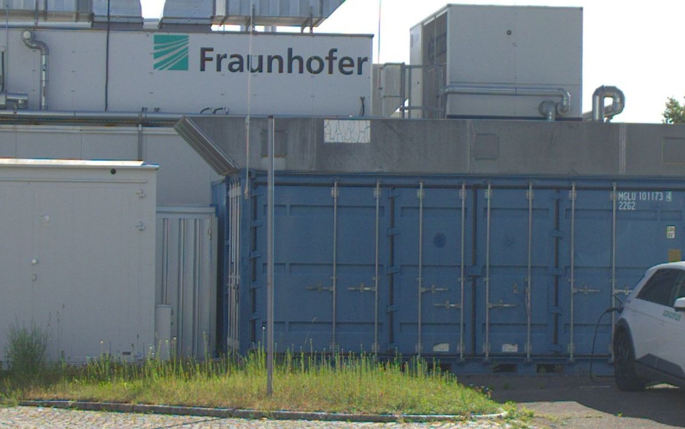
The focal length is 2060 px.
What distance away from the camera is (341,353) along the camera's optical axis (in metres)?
26.2

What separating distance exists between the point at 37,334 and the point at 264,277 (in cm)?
305

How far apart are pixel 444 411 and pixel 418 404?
1.10 feet

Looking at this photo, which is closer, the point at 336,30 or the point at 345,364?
the point at 345,364

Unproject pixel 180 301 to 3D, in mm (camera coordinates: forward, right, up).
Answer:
(28266, -2229, -1191)

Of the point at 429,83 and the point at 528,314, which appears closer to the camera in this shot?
the point at 528,314

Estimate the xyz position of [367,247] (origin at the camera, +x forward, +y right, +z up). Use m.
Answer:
(26.26, 0.33, -0.42)

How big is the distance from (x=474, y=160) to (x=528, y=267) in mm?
1534

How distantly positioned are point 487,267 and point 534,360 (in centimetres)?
136

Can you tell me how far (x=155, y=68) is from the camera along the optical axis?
32267mm

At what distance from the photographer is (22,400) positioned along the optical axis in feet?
73.4

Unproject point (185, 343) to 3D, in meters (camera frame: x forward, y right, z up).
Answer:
(25.38, -1.94, -1.58)

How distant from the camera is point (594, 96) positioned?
3287 centimetres

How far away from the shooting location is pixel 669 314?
23800 millimetres

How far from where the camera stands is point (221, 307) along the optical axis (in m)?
28.3

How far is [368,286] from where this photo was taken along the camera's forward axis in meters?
26.2

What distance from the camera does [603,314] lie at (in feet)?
87.6

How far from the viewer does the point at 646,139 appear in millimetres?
26779

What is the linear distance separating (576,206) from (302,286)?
3.69 metres

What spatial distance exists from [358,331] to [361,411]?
5.33 m

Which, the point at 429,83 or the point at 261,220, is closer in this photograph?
the point at 261,220
